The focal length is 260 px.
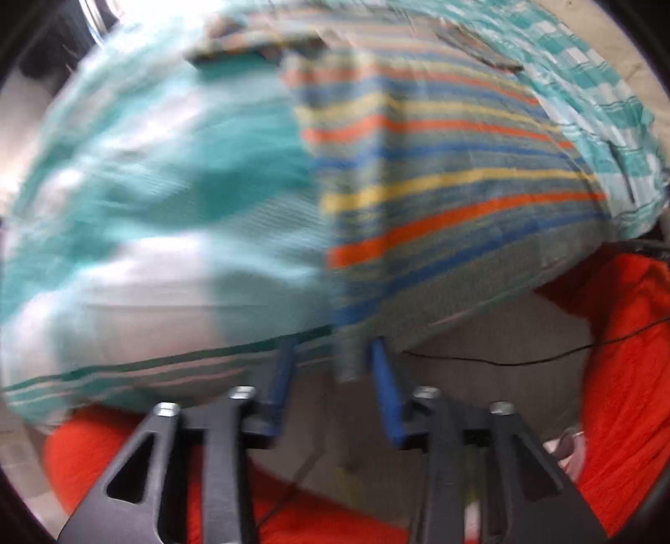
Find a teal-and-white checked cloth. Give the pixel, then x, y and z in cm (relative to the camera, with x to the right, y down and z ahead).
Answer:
(145, 188), at (-13.8, -6.5, 14.7)

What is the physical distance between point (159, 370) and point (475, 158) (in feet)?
0.843

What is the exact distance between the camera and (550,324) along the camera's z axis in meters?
0.637

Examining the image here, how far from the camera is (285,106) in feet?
0.548

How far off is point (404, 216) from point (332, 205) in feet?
0.136

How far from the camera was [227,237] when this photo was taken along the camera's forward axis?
139 millimetres

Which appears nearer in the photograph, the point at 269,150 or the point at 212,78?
the point at 269,150

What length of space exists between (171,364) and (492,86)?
1.323ft

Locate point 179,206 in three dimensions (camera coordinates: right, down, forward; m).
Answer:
(-0.100, -0.046, 0.143)

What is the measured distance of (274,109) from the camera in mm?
167

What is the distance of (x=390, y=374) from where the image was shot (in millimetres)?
90

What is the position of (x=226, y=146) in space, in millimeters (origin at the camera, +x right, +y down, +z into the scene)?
(-75, -93, 156)

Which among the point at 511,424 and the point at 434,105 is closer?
the point at 511,424

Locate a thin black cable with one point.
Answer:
(506, 365)

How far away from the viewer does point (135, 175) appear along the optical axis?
0.495ft

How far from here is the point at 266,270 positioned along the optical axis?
13.6 centimetres

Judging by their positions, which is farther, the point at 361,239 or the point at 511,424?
the point at 361,239

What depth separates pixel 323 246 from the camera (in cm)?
13.7

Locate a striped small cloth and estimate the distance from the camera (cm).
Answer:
(439, 188), 14.6 cm

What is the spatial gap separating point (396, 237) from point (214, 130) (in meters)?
0.158
